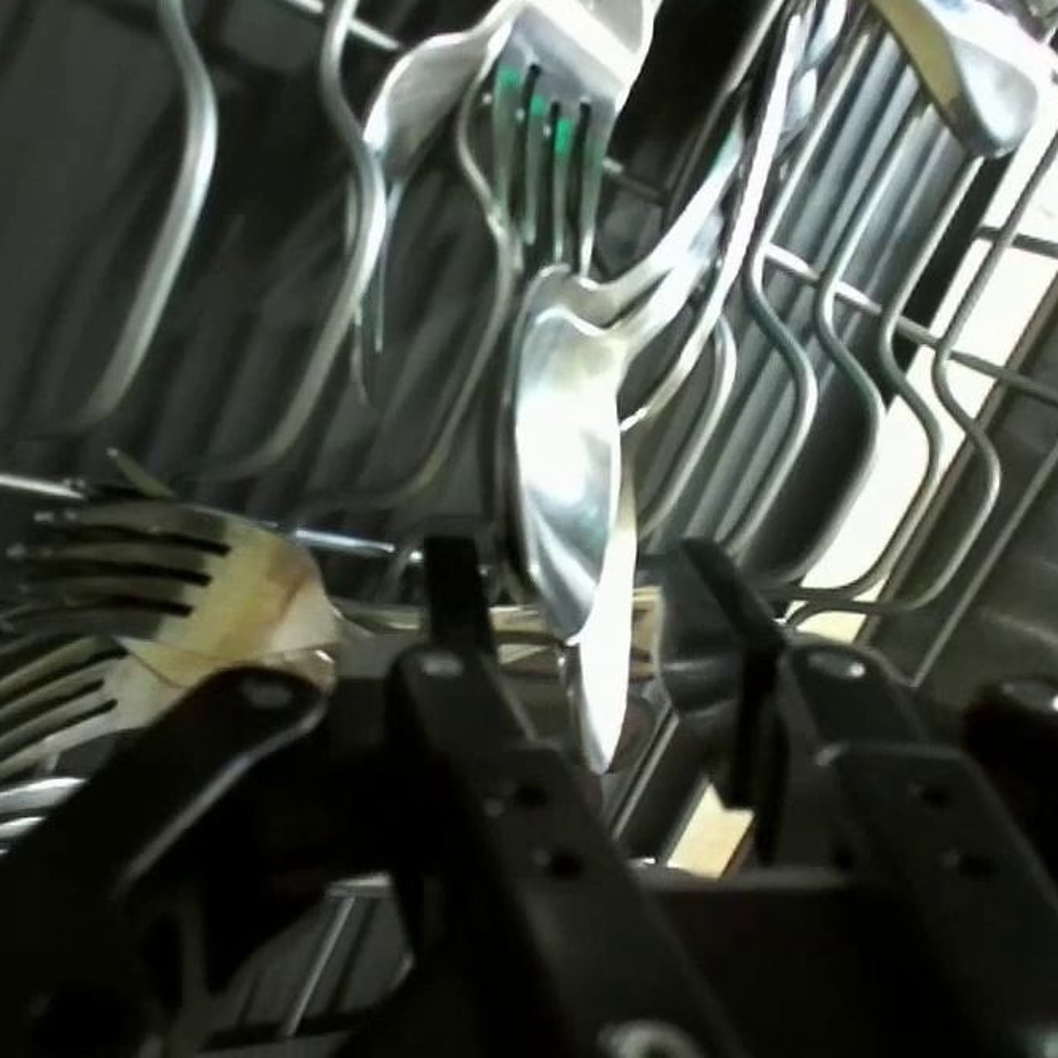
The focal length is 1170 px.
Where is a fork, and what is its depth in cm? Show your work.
Position in the image: (571, 64)
Endpoints: (501, 57), (629, 92)
Size in the image = sqrt((629 - 501)^2 + (92 - 57)^2) = 133 px
Physical size ≈ 2.4 cm
Depth = focal length * physical size / size in the image = 1170 * 2.4 / 133 = 21.1 cm
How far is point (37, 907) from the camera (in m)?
0.089
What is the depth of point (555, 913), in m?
0.081
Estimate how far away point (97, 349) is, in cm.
21.0
